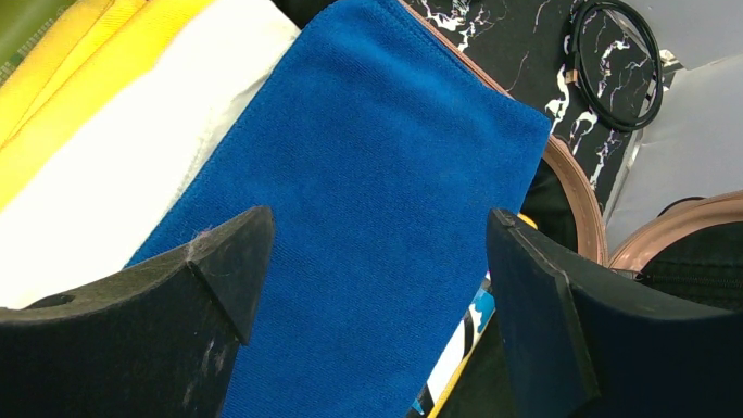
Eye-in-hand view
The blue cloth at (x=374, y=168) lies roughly 9.2 cm from the fingertips.
